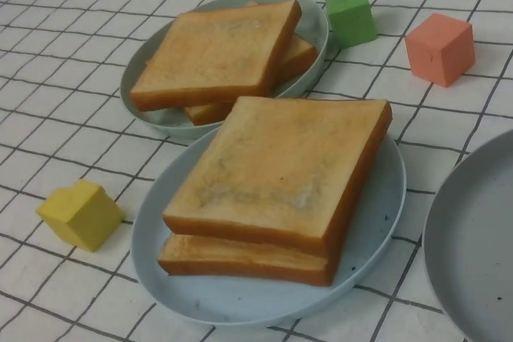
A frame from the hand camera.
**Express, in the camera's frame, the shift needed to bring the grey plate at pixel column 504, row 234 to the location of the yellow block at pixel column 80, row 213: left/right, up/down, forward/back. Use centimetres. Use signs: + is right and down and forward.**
[-27.5, -1.1, +6.6]

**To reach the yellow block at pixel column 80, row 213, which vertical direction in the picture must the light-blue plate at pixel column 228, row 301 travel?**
up

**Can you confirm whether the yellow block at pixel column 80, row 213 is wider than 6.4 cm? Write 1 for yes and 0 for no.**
0

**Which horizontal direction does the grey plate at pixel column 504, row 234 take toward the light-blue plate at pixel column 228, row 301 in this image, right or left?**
left

